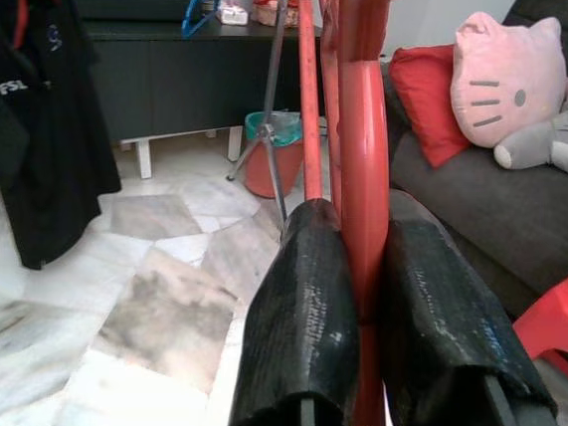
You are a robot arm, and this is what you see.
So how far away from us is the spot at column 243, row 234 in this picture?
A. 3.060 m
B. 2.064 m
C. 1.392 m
C. 1.392 m
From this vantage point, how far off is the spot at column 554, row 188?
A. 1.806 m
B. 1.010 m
B. 1.010 m
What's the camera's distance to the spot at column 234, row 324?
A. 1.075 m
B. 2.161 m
A. 1.075 m
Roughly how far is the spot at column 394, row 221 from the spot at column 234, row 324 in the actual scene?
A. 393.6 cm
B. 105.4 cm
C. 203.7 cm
B. 105.4 cm
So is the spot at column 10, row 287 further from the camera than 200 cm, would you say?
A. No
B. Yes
A. No
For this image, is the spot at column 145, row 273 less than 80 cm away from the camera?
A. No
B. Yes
A. No
